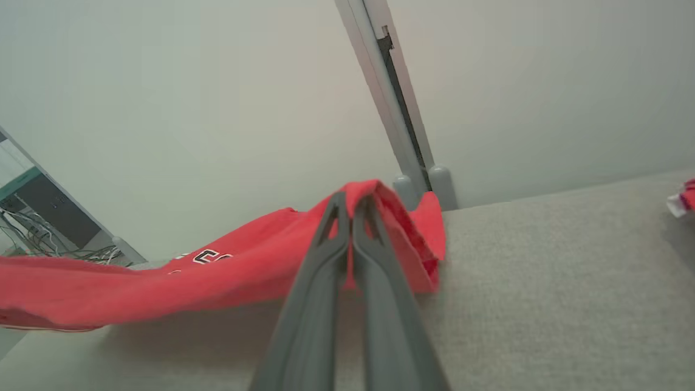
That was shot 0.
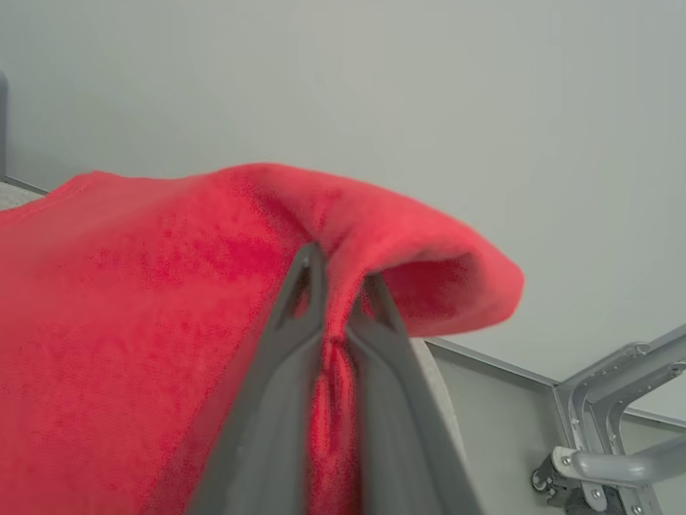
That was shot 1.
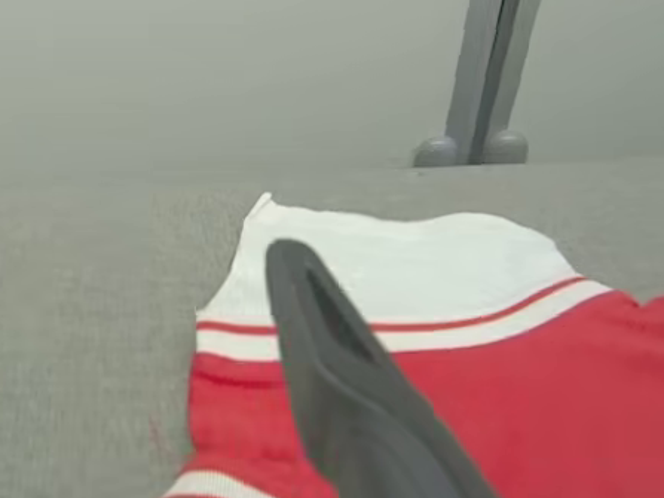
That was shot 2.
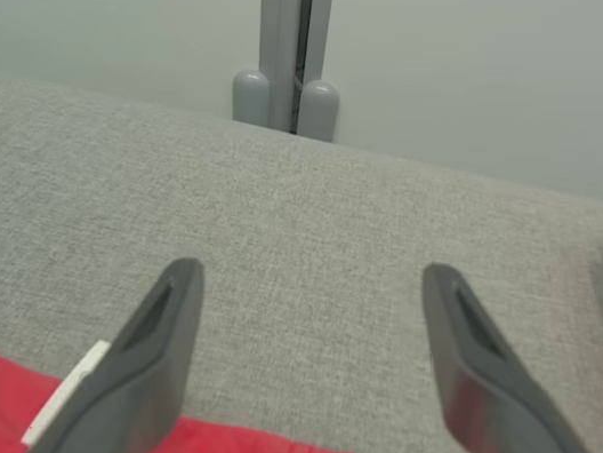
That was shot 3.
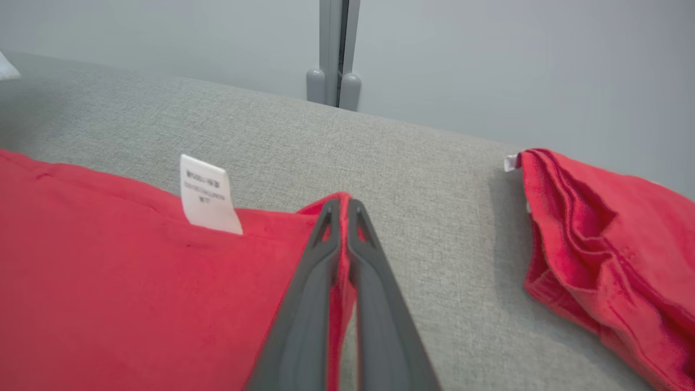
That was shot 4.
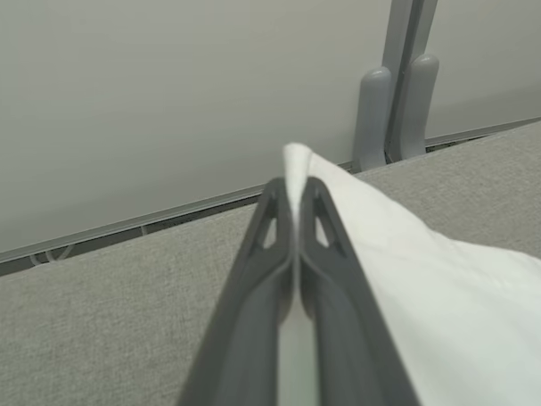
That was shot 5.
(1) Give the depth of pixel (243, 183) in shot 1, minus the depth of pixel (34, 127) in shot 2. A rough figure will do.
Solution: -52 cm
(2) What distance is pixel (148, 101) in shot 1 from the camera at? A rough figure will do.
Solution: 51 cm
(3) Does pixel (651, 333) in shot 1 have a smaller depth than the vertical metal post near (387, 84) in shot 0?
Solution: nope
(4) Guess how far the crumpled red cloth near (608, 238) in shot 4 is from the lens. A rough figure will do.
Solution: 11 cm
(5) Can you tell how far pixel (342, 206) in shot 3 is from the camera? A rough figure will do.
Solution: 24 cm
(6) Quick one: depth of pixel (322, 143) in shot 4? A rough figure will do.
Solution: 22 cm
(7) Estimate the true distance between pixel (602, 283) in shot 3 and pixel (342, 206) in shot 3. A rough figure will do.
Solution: 11 cm
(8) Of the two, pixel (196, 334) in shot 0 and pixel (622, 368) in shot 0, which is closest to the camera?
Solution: pixel (622, 368) in shot 0
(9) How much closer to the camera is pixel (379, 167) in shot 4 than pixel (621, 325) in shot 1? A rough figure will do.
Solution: 59 cm
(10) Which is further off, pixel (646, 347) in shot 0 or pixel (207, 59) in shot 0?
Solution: pixel (207, 59) in shot 0
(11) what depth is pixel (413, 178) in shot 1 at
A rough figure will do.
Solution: 58 cm
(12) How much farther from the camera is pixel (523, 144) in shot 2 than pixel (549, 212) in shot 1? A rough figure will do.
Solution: 17 cm
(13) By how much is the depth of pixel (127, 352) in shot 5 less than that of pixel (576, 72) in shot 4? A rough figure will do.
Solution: 21 cm
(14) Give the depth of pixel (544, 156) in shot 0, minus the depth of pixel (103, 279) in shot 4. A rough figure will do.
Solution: 38 cm
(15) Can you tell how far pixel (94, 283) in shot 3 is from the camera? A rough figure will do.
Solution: 19 cm
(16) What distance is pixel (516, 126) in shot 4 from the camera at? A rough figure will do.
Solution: 52 cm
